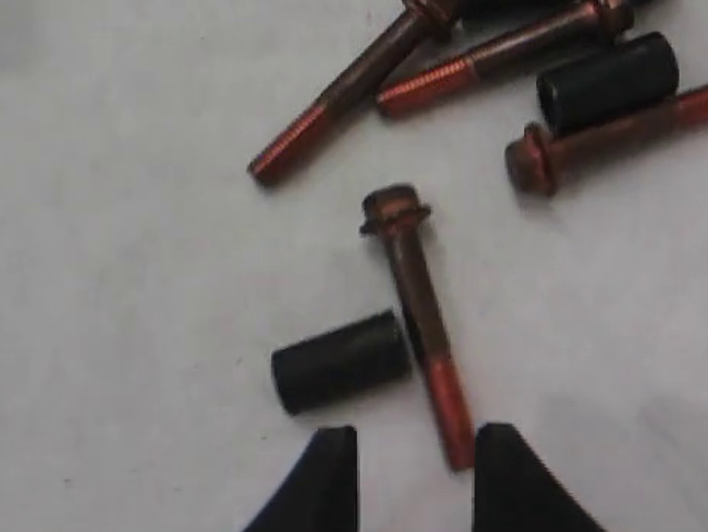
> Determine the physical width of the black sleeve.
[A] 18 mm
[B] 37 mm
A
> Measure longest side of the black sleeve.
[A] 35 mm
[B] 59 mm
[C] 99 mm
[D] 167 mm
A
